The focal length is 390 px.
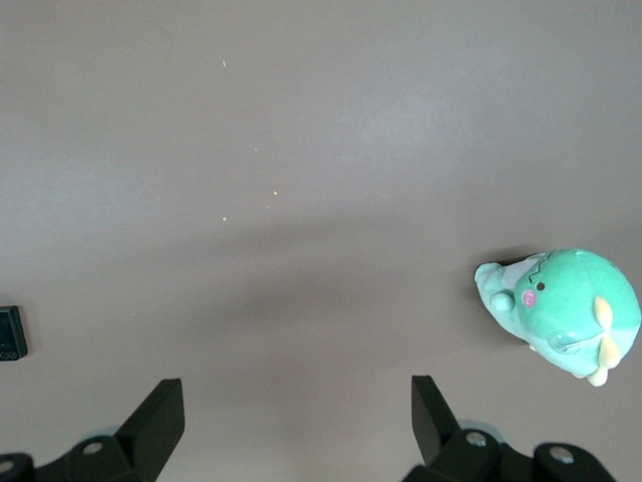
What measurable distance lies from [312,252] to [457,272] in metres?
0.202

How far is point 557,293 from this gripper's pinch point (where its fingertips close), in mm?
309

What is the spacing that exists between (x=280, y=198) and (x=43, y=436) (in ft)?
1.875

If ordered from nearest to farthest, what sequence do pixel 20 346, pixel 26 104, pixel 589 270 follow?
pixel 589 270
pixel 26 104
pixel 20 346

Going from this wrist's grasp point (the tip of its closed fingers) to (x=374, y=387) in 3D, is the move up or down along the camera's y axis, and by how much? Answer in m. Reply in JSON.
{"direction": "down", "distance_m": 0.154}

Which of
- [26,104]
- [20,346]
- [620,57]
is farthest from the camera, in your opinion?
[20,346]

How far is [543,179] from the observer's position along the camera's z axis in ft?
1.634

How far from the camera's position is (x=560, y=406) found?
55.6cm

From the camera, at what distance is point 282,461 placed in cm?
61.3

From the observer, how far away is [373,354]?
22.22 inches

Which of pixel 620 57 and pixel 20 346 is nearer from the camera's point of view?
pixel 620 57

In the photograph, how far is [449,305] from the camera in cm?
54.1

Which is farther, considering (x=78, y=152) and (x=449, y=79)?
(x=78, y=152)

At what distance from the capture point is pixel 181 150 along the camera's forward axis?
1.746 ft

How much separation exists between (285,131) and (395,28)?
18.7 cm

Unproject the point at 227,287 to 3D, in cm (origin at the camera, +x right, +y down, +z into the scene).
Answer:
(-14.0, 6.6, 56.4)

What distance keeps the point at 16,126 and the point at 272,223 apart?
1.279 ft

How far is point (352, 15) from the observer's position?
18.93 inches

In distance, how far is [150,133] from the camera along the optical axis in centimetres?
53.1

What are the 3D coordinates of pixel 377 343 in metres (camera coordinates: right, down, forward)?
(0.078, 0.146, 0.561)

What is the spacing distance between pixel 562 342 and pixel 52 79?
2.290 ft

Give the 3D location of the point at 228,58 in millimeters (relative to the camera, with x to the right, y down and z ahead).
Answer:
(-124, -240, 504)

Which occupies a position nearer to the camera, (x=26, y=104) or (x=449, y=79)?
(x=449, y=79)

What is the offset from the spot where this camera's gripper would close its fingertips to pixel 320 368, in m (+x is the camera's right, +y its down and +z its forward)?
(0.007, 0.126, 0.412)

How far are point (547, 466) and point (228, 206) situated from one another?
0.497 meters

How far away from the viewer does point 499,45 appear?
0.473 metres

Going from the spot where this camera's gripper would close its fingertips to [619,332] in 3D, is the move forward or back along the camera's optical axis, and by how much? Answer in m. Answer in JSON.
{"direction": "forward", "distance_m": 0.184}
